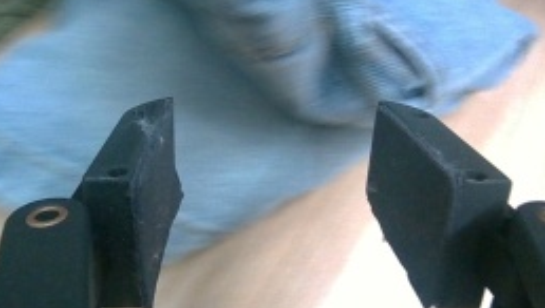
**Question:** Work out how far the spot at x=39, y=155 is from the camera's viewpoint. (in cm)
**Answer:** 18.7 centimeters.

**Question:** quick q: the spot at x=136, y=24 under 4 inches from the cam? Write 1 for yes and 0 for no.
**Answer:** 0

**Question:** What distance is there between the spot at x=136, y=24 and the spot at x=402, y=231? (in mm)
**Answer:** About 177 millimeters.

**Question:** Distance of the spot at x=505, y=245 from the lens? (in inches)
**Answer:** It's 3.0 inches away.

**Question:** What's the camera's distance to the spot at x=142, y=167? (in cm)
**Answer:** It's roughly 8.1 centimeters from the lens.

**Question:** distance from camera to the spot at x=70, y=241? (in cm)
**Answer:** 6.4 centimeters, roughly.

